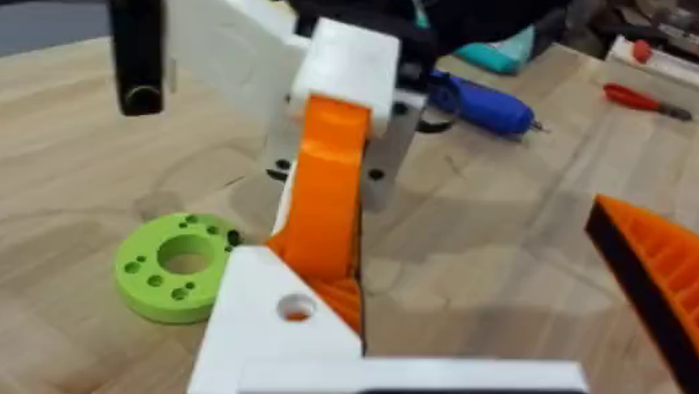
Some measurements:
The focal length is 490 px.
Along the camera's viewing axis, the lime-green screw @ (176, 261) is 35.4 centimetres out.
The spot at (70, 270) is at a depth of 33.5 centimetres.
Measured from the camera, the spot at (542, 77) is 72.9 centimetres away.
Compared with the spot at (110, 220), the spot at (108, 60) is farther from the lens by 18.0 centimetres.
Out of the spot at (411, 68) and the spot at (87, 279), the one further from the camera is the spot at (87, 279).
